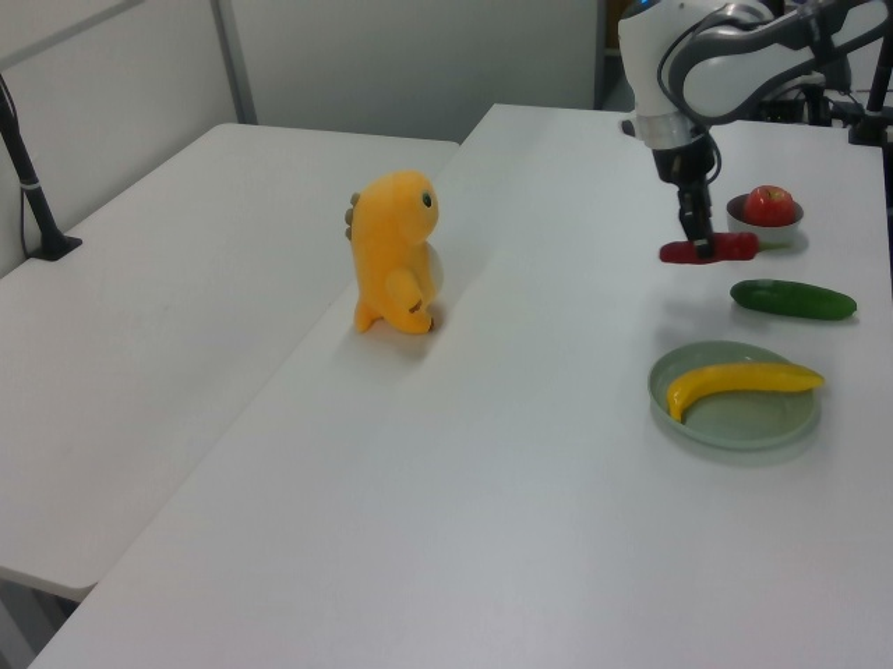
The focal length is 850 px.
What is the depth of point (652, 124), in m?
1.074
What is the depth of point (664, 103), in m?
1.051
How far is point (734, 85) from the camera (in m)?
0.915
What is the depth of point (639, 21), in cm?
100.2
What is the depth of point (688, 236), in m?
1.144
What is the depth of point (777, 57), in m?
0.890
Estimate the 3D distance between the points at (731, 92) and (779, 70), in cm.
5.1
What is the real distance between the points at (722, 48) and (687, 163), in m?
0.207
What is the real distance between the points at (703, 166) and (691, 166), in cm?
1.8
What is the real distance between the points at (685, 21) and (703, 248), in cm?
31.3
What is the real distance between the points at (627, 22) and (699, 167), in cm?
21.1
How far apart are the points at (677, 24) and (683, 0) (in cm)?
2.7
